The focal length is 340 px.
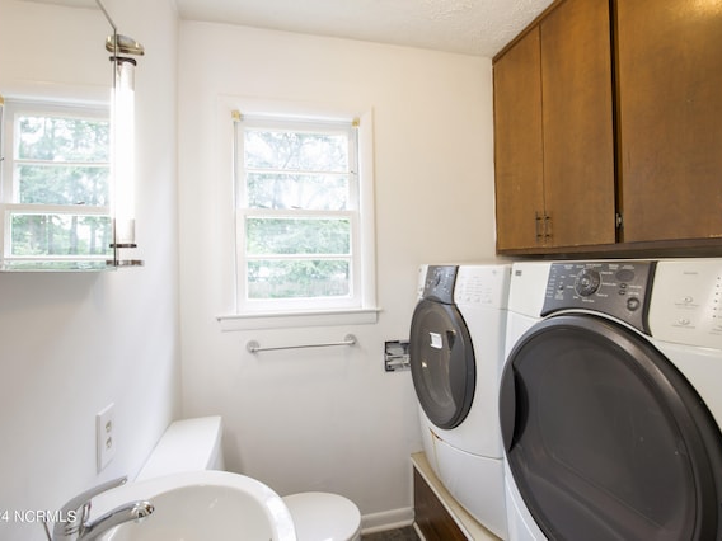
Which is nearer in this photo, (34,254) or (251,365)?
(34,254)

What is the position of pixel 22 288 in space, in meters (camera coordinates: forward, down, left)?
(0.64, 0.03, 0.62)

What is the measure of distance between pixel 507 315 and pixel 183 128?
1662 mm

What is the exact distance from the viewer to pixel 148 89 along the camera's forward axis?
1261mm

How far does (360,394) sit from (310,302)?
1.82 ft

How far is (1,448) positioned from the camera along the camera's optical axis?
1.90 ft

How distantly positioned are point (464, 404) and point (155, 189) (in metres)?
1.45

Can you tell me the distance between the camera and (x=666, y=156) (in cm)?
111

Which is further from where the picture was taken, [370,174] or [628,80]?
[370,174]

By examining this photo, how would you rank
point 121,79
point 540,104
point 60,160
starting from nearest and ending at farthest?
point 60,160 → point 121,79 → point 540,104

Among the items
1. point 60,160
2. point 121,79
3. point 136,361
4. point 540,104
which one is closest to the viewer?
point 60,160

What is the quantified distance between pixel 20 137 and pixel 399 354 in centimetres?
164

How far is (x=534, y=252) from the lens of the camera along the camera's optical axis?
5.67 feet

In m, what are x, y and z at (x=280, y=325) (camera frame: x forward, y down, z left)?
(1.71, 0.28, 0.40)

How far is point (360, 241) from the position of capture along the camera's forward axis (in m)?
1.85

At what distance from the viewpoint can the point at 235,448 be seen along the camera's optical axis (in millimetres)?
1672

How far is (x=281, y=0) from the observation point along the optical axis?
152cm

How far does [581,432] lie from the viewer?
0.86 metres

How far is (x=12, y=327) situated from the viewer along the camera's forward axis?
615 mm

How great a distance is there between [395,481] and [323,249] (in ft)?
4.33

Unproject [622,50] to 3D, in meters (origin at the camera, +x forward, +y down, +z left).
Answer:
(1.23, -0.82, -0.97)

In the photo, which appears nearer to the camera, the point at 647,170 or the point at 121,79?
the point at 121,79

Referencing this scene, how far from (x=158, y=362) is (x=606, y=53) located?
83.1 inches
